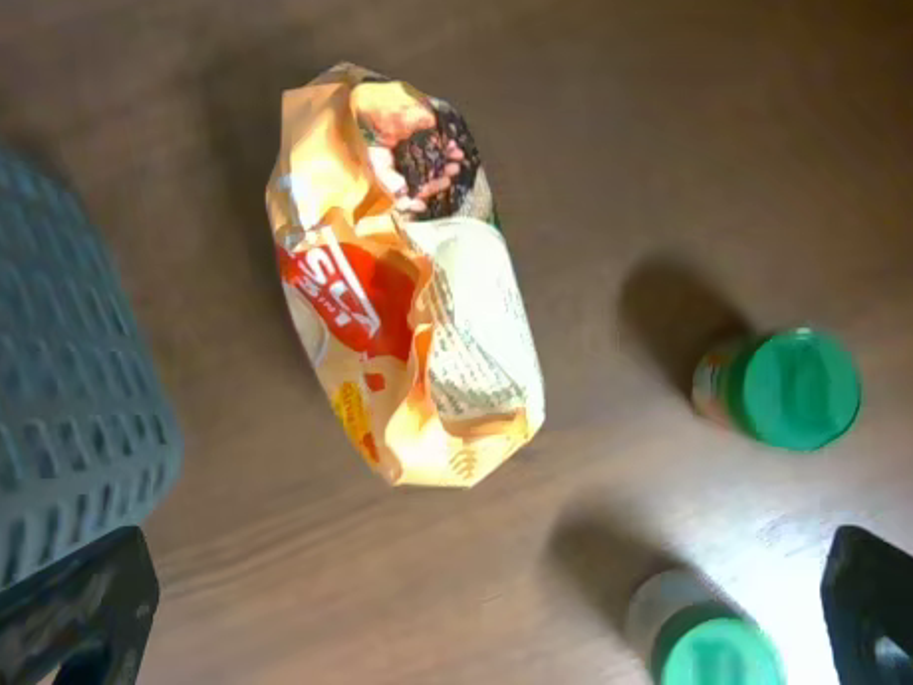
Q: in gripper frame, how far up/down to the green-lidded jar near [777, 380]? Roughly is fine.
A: down: 10 cm
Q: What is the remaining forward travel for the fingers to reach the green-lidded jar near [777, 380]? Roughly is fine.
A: 22 cm
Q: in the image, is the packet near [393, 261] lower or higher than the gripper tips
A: higher
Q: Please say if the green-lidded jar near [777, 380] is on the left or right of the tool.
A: right
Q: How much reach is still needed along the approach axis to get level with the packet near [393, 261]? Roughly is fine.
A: 20 cm
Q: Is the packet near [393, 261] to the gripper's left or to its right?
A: left
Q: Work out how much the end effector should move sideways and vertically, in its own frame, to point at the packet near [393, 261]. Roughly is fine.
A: left: 5 cm, then down: 2 cm
